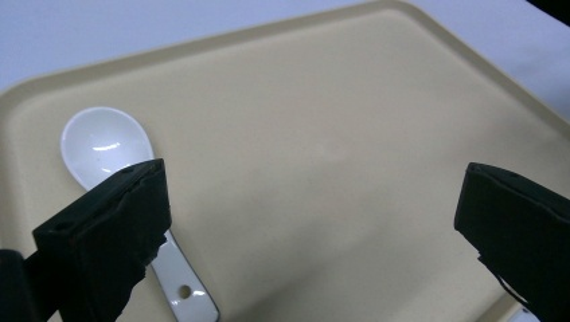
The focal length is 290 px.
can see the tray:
YES
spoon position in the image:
(106, 144)
